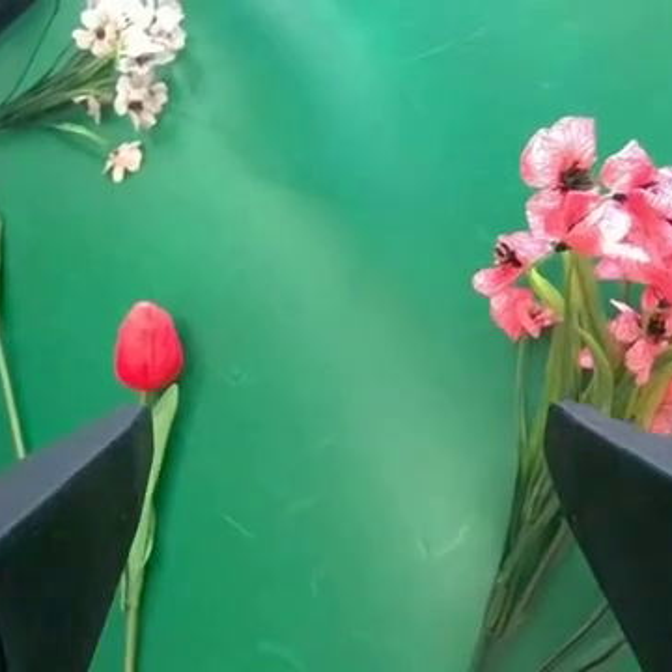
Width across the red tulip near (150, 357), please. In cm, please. The breadth of the red tulip near (150, 357) is about 3.4 cm.
